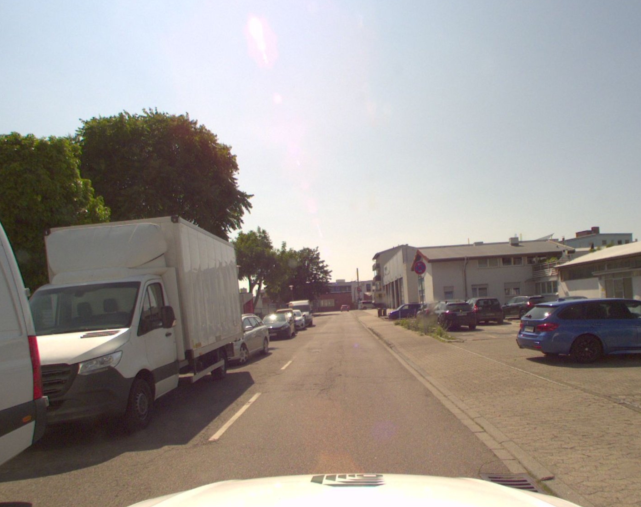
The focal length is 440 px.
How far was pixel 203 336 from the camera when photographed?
8444 mm

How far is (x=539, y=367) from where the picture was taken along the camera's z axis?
906 cm

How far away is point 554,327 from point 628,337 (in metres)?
1.64

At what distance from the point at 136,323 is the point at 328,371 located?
5.16m

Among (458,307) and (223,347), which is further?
(458,307)

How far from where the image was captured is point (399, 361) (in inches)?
462

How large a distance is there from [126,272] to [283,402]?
3.22m

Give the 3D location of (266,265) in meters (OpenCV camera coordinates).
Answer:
(-5.28, 1.27, 44.07)

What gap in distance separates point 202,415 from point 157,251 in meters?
2.76

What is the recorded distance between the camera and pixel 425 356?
1205 cm

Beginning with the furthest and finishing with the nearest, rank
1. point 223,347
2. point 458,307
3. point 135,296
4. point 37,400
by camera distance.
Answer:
point 458,307
point 223,347
point 135,296
point 37,400

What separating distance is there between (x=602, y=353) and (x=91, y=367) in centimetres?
1002

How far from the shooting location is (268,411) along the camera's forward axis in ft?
22.1

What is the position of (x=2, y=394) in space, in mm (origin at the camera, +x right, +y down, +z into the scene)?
(-2604, 1154, 3635)

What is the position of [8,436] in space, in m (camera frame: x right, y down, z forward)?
(-2.50, 1.45, 3.52)

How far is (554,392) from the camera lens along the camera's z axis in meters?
6.53

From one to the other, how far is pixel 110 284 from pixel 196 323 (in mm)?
1736

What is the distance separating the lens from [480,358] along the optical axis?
10.8 metres

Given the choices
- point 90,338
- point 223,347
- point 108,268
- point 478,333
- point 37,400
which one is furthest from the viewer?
point 478,333

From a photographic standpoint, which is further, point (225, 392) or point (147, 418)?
point (225, 392)

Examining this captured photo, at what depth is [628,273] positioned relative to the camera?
2411cm

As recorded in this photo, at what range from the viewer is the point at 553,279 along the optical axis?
37.8 m

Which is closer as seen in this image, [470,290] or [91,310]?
[91,310]
